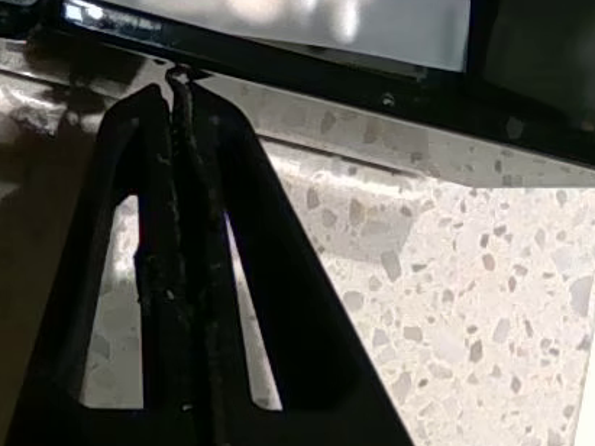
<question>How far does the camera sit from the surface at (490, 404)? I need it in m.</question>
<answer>approximately 0.194 m</answer>
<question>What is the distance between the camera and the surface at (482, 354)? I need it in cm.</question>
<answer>approximately 19.3 cm</answer>
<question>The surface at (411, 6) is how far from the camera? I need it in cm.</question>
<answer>approximately 15.6 cm</answer>
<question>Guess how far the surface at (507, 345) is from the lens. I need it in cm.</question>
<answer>approximately 19.6 cm</answer>
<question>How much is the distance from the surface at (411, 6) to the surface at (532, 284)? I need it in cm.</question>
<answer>approximately 6.8 cm</answer>
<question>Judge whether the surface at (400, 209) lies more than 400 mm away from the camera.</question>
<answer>no</answer>
